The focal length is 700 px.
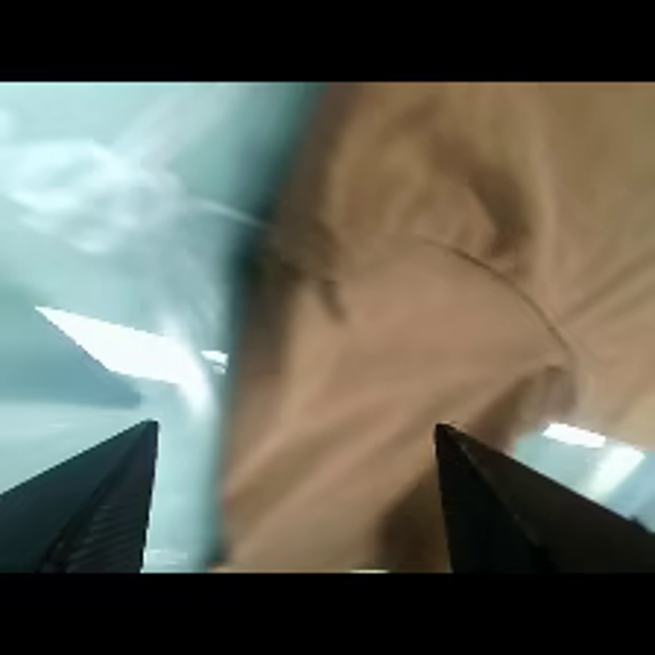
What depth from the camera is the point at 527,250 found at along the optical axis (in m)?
0.248

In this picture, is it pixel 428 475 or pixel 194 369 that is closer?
pixel 194 369

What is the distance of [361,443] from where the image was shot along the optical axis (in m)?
0.267

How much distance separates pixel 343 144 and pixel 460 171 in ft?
0.156

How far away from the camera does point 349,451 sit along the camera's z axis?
0.872 feet

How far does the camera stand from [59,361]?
0.521 ft

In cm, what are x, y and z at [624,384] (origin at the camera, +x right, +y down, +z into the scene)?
(18.7, 2.7, 41.1)

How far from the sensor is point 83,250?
14.4cm

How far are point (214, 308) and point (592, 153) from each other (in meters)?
0.141

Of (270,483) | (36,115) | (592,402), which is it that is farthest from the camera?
(592,402)

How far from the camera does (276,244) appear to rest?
173 millimetres

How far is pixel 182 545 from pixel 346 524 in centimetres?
8.9

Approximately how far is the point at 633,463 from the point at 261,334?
462 mm

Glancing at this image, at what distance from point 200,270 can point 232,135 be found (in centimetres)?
3.4

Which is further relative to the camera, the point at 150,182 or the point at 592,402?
the point at 592,402

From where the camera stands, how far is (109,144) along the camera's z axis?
0.133 m

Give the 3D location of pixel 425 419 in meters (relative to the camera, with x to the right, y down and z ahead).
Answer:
(0.049, 0.033, 0.287)

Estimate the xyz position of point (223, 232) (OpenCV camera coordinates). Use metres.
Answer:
(-0.019, -0.024, 0.162)

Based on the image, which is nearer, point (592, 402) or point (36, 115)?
point (36, 115)

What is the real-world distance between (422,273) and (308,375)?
0.157ft

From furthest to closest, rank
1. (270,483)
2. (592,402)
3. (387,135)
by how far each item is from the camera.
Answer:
(592,402) → (270,483) → (387,135)

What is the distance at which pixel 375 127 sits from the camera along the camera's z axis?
0.169m

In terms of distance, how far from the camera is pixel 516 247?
243 mm
